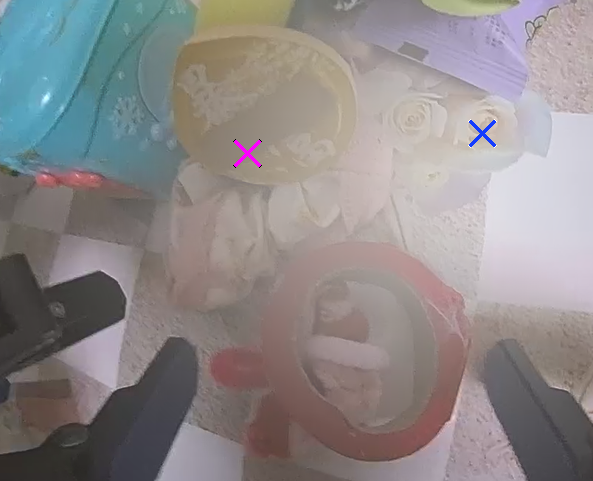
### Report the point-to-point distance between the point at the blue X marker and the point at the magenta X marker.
Just about 7.4 centimeters.

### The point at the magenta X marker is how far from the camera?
It's roughly 12.5 centimeters from the lens.

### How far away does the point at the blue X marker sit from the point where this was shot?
That's 13.3 centimeters.

